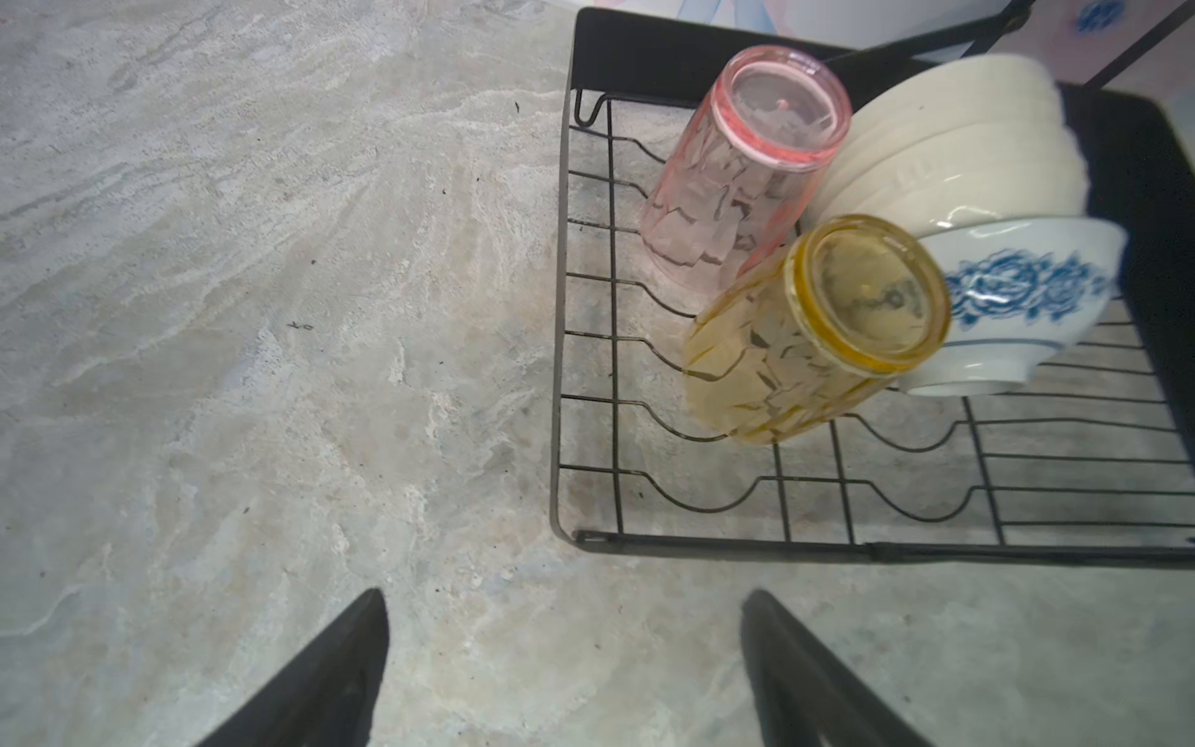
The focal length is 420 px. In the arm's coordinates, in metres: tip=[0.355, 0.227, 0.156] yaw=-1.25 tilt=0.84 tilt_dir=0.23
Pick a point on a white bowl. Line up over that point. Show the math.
White bowl: pixel (1030, 273)
Spot straight below the gripper: (534, 574)
Offset right in the picture ≈ 0.199 m
Offset up in the picture ≈ 0.111 m
Picture right, in the arm's axes = (cos(yaw), sin(yaw)) = (cos(-1.25), sin(-1.25)) = (0.315, -0.949)
Picture up, in the arm's axes = (-sin(yaw), cos(yaw)) = (0.949, 0.315)
Move = offset right * picture right + offset up * picture up = 0.199 * (0.315, -0.949) + 0.111 * (0.949, 0.315) = (0.168, -0.154) m
Target = tip + move = (0.355, 0.227) + (0.168, -0.154) = (0.523, 0.073) m
Distance to move = sqrt(0.168^2 + (-0.154)^2) = 0.228 m
Lined up to begin with (within 0.02 m)? 0.228 >= 0.02, so no
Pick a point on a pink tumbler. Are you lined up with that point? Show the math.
Pink tumbler: pixel (769, 126)
Spot straight below the gripper: (534, 574)
Offset right in the picture ≈ 0.095 m
Offset up in the picture ≈ 0.175 m
Picture right, in the arm's axes = (cos(yaw), sin(yaw)) = (cos(-1.25), sin(-1.25)) = (0.315, -0.949)
Picture up, in the arm's axes = (-sin(yaw), cos(yaw)) = (0.949, 0.315)
Move = offset right * picture right + offset up * picture up = 0.095 * (0.315, -0.949) + 0.175 * (0.949, 0.315) = (0.196, -0.035) m
Target = tip + move = (0.355, 0.227) + (0.196, -0.035) = (0.551, 0.192) m
Distance to move = sqrt(0.196^2 + (-0.035)^2) = 0.199 m
Lined up (within 0.02 m)? 0.199 >= 0.02, so no
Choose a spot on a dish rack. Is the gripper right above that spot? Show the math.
Dish rack: pixel (1052, 473)
Spot straight below the gripper: (534, 574)
Offset right in the picture ≈ 0.335 m
Offset up in the picture ≈ 0.053 m
Picture right, in the arm's axes = (cos(yaw), sin(yaw)) = (cos(-1.25), sin(-1.25)) = (0.315, -0.949)
Picture up, in the arm's axes = (-sin(yaw), cos(yaw)) = (0.949, 0.315)
Move = offset right * picture right + offset up * picture up = 0.335 * (0.315, -0.949) + 0.053 * (0.949, 0.315) = (0.156, -0.301) m
Target = tip + move = (0.355, 0.227) + (0.156, -0.301) = (0.511, -0.074) m
Distance to move = sqrt(0.156^2 + (-0.301)^2) = 0.339 m
Lined up (within 0.02 m)? 0.339 >= 0.02, so no
